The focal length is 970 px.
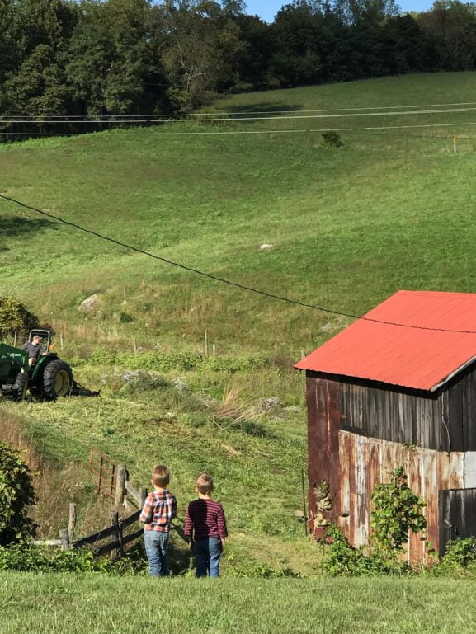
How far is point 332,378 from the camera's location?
2186cm

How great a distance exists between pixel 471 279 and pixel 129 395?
20.4 m

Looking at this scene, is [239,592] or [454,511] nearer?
[239,592]

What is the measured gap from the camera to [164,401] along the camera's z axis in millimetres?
29876

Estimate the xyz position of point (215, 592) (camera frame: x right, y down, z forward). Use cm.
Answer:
(-26, 319, 1133)

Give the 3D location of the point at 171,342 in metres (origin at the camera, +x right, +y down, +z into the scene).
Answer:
(-2.81, 1.07, 40.88)

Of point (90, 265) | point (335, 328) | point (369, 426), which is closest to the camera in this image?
point (369, 426)

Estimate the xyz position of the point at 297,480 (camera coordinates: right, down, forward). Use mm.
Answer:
(1479, 4062, 24251)

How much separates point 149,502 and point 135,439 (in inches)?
497

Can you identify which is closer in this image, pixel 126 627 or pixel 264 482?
pixel 126 627

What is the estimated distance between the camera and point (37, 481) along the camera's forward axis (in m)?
17.9

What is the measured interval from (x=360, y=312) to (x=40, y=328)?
1394 cm

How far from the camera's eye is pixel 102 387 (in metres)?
32.2

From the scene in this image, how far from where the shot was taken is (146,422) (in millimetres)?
26950

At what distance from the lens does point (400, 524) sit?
18423 millimetres

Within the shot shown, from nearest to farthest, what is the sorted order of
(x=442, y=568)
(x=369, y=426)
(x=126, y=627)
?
(x=126, y=627), (x=442, y=568), (x=369, y=426)

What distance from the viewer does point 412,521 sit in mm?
18559

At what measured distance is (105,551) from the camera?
15.1 meters

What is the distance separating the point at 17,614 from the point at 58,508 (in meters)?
7.96

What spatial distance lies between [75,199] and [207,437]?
4357 centimetres

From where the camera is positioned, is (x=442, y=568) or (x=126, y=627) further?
(x=442, y=568)

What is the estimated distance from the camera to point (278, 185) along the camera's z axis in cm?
6909

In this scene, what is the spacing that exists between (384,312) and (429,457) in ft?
17.9
